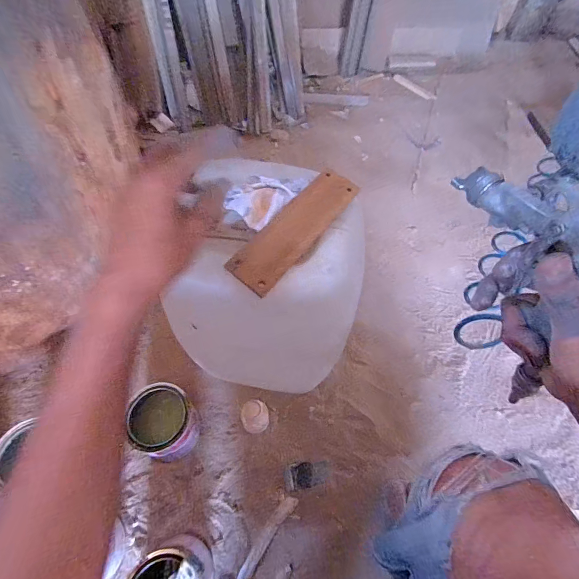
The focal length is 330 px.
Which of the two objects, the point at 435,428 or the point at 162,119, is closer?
the point at 435,428

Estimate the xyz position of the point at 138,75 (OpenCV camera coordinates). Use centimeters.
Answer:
(-42.4, -60.0, 92.7)

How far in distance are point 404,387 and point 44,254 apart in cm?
73.0

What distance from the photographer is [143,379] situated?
28.08 inches

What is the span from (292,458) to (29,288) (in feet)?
1.85

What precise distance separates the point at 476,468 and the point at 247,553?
481mm

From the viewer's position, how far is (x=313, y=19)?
1.07m

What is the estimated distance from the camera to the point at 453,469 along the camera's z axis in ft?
0.93

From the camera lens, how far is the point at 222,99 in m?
0.99

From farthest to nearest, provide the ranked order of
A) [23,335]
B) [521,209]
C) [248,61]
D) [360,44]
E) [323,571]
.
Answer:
[360,44]
[248,61]
[23,335]
[323,571]
[521,209]

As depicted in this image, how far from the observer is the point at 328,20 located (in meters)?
1.07

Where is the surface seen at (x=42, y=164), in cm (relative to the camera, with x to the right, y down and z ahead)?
(-36.3, -18.5, 48.7)

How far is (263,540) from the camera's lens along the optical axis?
22.94 inches

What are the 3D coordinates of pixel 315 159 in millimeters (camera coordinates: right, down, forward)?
(82, -403, 1028)

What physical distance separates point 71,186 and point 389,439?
29.20 inches

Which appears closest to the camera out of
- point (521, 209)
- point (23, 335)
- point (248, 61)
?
point (521, 209)

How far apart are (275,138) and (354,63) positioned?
41.2 cm

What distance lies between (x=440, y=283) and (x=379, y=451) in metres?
0.42

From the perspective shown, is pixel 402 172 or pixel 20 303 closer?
pixel 20 303

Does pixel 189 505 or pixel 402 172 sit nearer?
pixel 189 505

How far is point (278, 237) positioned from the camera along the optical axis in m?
0.40

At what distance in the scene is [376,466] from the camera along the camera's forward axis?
640 millimetres

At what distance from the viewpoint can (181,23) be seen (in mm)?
885
